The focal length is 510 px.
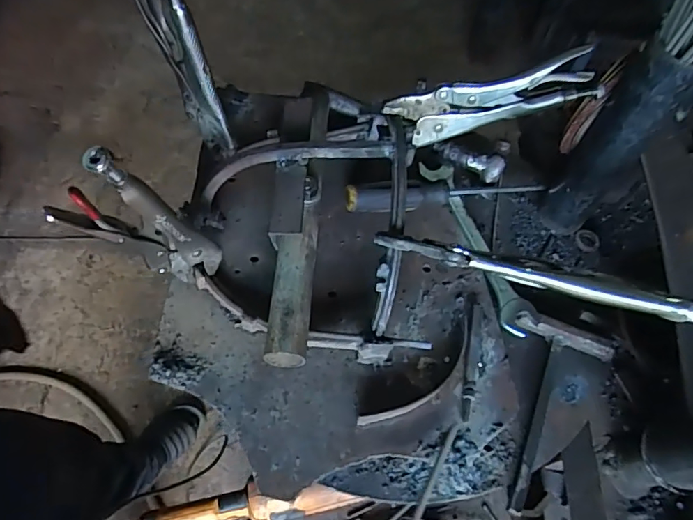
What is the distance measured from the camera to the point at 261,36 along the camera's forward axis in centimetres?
201.2

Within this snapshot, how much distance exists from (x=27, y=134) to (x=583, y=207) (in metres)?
1.718

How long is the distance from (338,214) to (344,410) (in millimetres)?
195

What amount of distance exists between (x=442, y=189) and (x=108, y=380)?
3.408 feet

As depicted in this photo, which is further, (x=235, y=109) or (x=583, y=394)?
(x=235, y=109)

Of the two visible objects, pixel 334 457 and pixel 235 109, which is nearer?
pixel 334 457

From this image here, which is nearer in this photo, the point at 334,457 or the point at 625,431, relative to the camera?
the point at 334,457

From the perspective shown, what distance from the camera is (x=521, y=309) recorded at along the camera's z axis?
1.548 feet

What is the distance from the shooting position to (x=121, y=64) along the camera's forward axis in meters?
1.834

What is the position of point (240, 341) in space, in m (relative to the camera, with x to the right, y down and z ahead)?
(-0.089, 0.068, 0.426)

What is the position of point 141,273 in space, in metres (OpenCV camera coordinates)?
(-0.546, 0.036, 1.358)

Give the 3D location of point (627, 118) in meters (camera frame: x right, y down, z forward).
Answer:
(0.236, -0.119, 0.429)

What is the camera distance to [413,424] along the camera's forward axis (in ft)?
1.328

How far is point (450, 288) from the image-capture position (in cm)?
47.8

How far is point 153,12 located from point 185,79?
5.8 cm

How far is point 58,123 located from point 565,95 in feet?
5.524

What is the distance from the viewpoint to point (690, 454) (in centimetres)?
34.9

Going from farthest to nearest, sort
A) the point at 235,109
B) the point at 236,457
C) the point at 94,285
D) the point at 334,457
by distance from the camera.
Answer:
the point at 94,285 > the point at 236,457 > the point at 235,109 > the point at 334,457

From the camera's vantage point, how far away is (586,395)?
0.460m

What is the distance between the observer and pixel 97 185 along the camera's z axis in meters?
1.499

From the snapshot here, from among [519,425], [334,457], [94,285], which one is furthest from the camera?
[94,285]

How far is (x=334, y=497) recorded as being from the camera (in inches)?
24.31

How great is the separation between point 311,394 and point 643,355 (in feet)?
1.053
